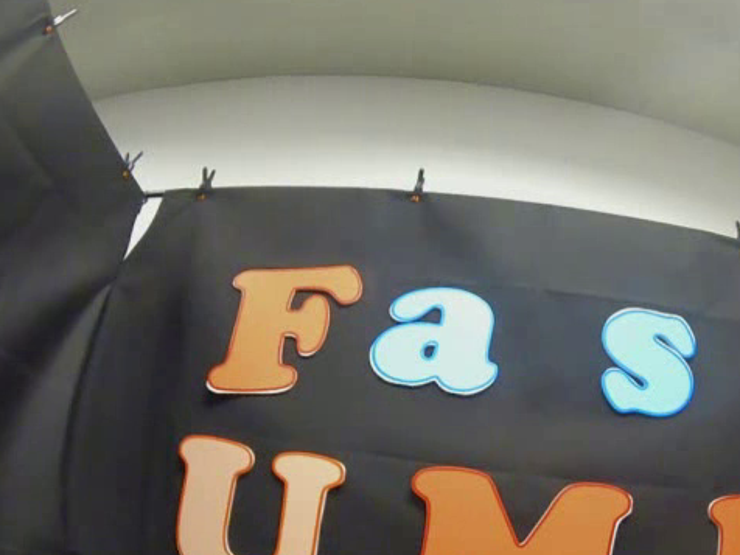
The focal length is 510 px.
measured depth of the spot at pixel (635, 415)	68.5 centimeters
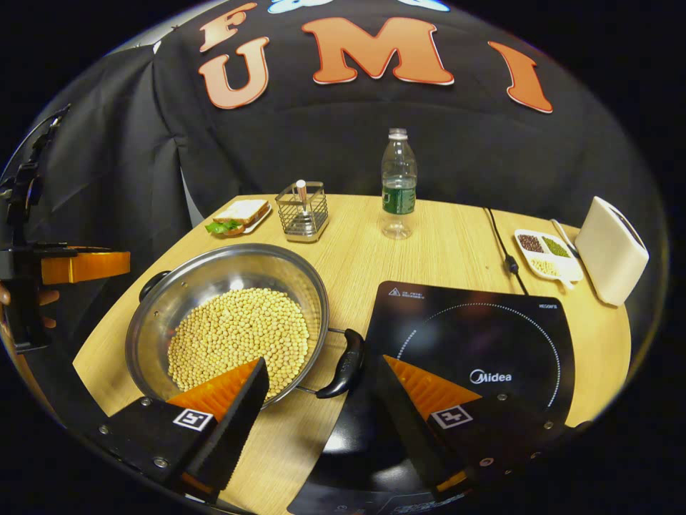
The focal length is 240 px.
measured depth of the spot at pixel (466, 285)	31.9 centimeters
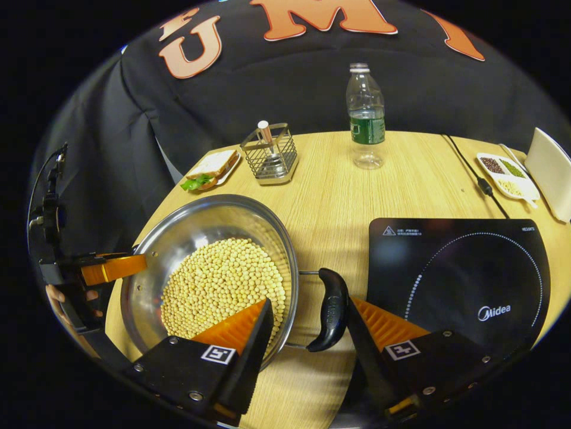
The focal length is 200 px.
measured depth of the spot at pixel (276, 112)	56.9 centimeters
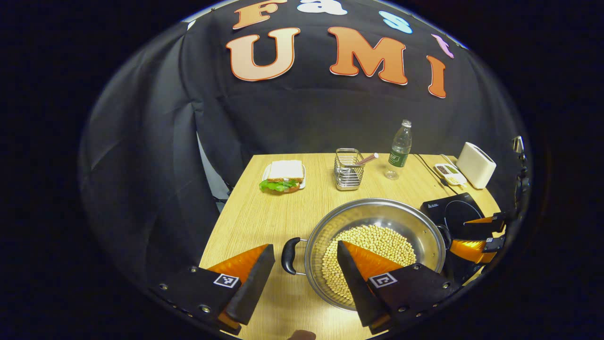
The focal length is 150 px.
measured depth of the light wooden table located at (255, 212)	33.8 centimeters
